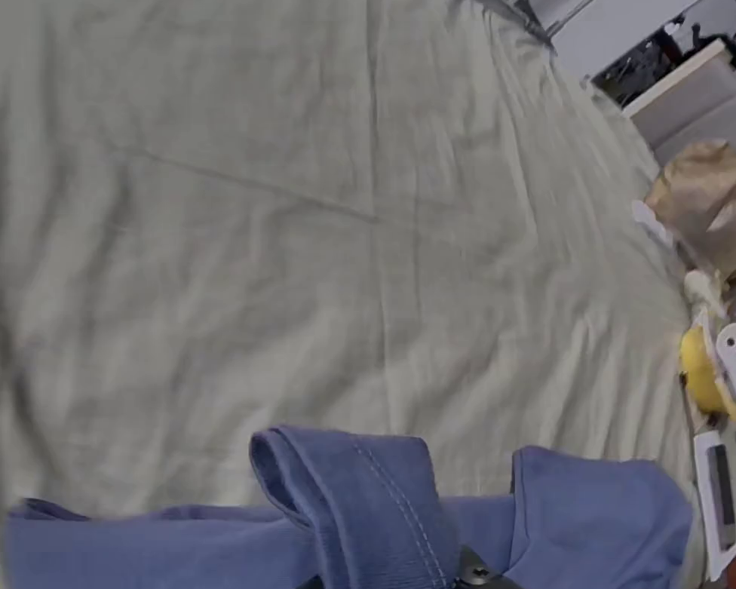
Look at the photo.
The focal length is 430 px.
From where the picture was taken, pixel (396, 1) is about 54 cm away.
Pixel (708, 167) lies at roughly 63 cm from the camera.
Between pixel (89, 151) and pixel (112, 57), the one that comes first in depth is pixel (89, 151).
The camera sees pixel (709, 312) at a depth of 53 cm.
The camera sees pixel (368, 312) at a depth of 27 cm.
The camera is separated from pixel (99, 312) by 18 cm.
